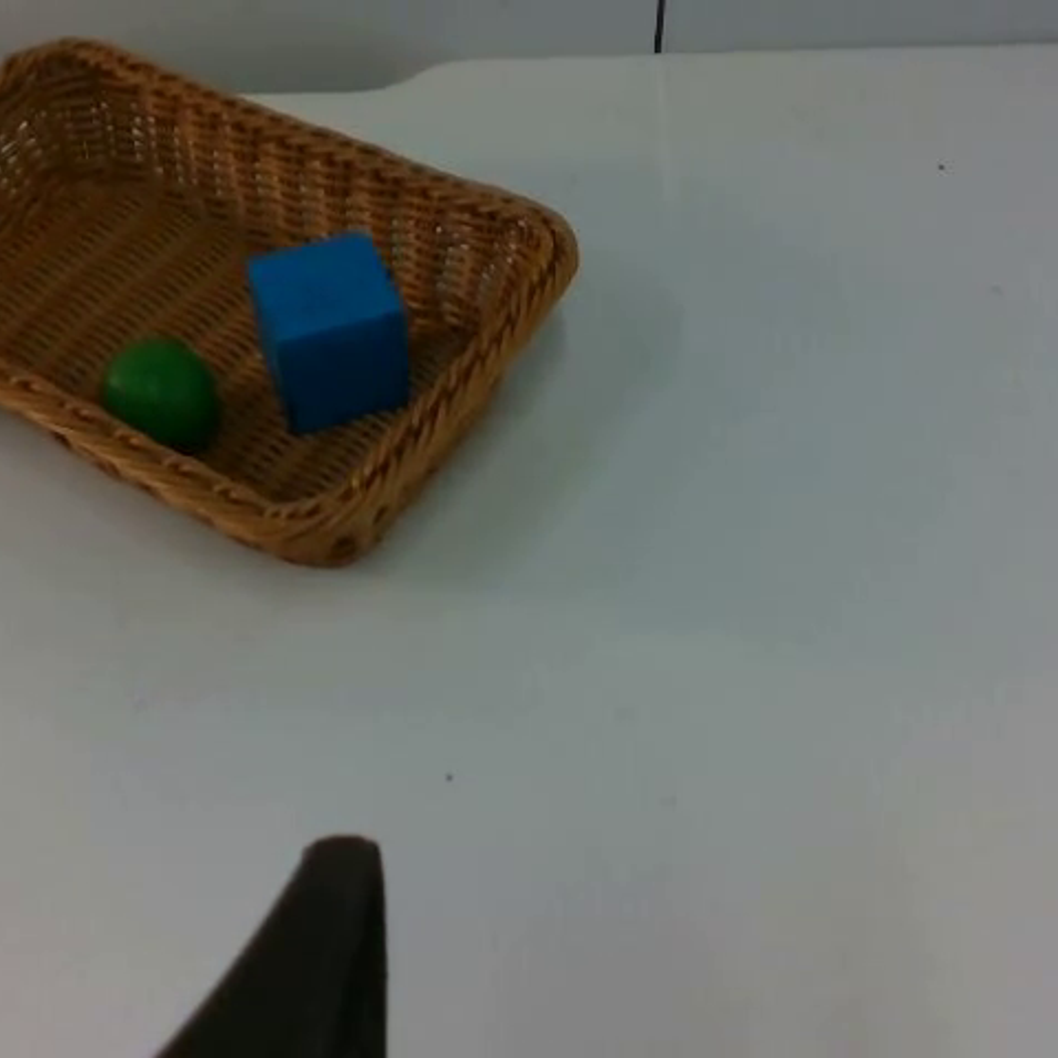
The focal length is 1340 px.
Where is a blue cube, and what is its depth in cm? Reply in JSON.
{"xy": [329, 331], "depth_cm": 49.6}
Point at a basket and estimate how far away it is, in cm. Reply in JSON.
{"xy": [320, 523], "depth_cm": 44.1}
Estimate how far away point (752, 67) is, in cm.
70.9
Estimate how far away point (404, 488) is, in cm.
49.7
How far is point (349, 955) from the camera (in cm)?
9.2
